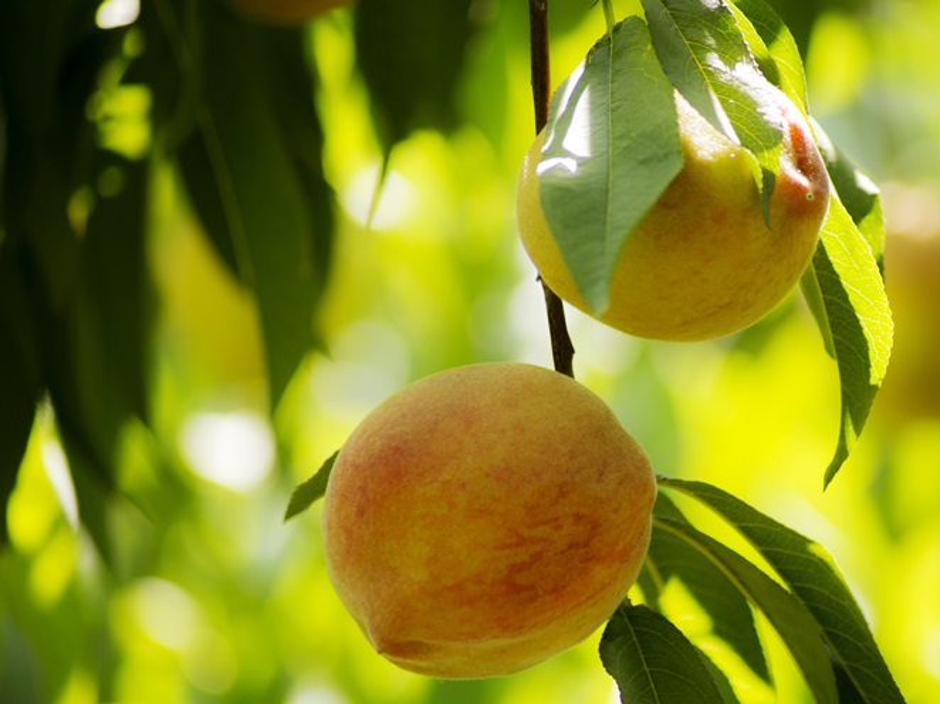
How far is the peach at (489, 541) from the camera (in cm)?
109.6
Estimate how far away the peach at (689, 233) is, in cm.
107.9
